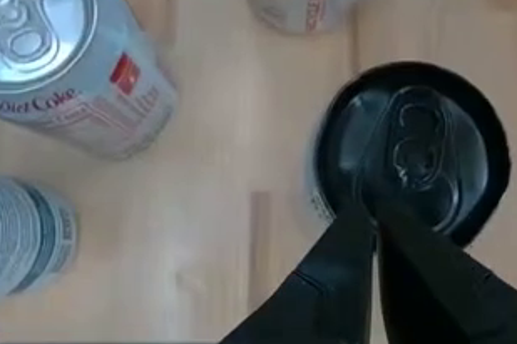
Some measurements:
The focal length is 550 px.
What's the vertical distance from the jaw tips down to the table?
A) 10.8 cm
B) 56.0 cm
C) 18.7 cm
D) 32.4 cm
C)
